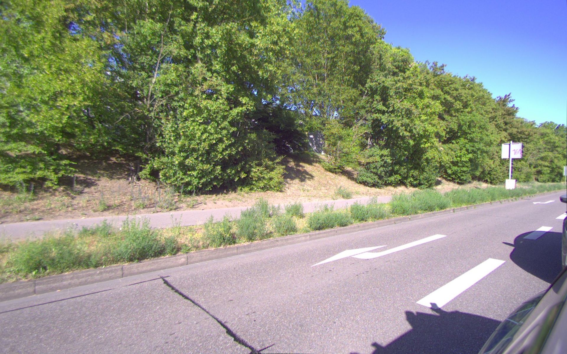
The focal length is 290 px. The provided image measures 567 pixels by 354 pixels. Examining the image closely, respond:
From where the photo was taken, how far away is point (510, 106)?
1464 inches

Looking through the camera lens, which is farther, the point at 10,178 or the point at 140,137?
the point at 140,137

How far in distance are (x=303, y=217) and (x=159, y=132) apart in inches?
239

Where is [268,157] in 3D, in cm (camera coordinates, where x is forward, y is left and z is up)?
(1355, 50, 73)

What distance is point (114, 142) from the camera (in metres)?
9.54

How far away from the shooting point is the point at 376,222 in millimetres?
8844

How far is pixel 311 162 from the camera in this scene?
19.0 meters

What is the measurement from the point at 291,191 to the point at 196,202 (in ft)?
16.4

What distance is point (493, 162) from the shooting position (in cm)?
3326

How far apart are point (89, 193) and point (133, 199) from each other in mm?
1552

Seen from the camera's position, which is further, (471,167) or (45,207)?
(471,167)

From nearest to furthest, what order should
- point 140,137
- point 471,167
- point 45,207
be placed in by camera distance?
point 45,207 → point 140,137 → point 471,167

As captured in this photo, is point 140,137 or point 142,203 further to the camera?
point 140,137

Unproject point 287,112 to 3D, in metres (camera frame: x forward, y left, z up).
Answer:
(16.17, -0.44, 3.25)

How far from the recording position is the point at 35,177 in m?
8.33

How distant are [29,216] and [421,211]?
39.2 feet

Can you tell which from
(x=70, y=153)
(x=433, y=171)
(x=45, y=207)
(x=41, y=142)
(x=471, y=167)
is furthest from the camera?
(x=471, y=167)

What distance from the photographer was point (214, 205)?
397 inches

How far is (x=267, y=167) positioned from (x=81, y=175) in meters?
6.95

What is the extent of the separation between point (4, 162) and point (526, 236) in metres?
13.9

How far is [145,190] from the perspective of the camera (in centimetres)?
995

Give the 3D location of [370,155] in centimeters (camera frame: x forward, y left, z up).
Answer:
(1784, -553, 103)

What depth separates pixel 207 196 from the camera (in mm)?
10723
